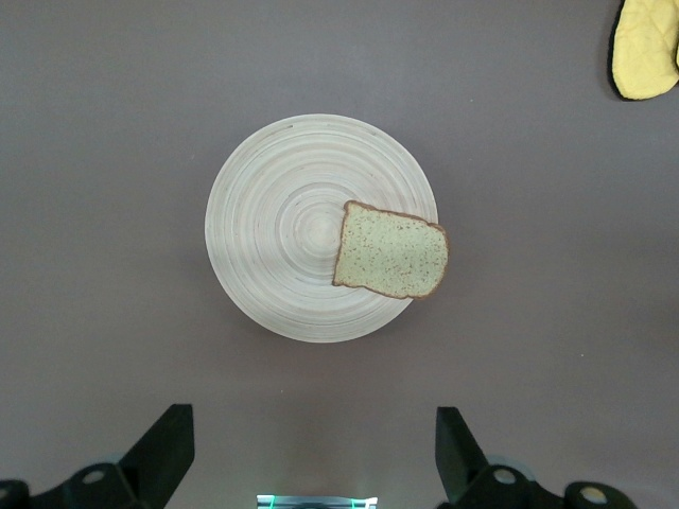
Pixel (321, 36) lies at roughly 51.0 cm from the camera.
Looking through the camera, pixel (619, 370) is about 62.6 cm away.
Depth-wise, of pixel (376, 46) and pixel (658, 459), the nearer is pixel (376, 46).
The distance from the camera to pixel (345, 50) is 51.5 cm.
Measured from the camera, pixel (99, 265) is 56.9 cm away.
The picture puts pixel (572, 134) at a depth of 54.3 cm.
